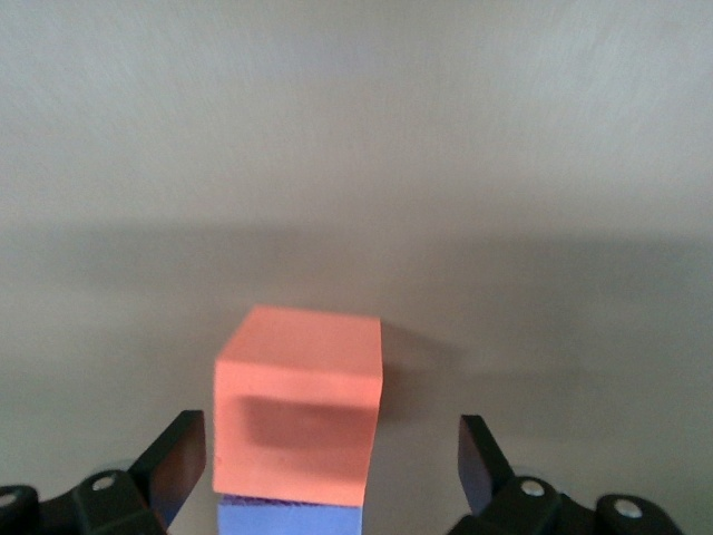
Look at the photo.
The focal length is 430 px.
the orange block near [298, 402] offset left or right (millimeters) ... 12 to the left
